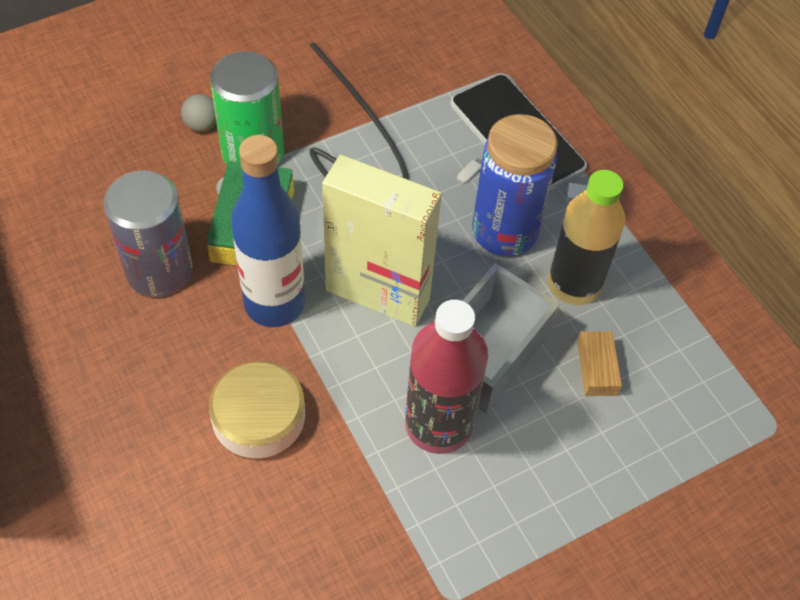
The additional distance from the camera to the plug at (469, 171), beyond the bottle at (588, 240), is 6.7 inches.
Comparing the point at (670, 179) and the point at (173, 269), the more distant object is the point at (670, 179).
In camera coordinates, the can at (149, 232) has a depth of 39.5 inches.
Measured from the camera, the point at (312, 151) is 46.9 inches away.
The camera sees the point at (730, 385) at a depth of 42.1 inches.
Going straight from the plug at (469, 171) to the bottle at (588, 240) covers 8.3 inches.
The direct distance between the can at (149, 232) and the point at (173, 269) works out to 2.8 inches.
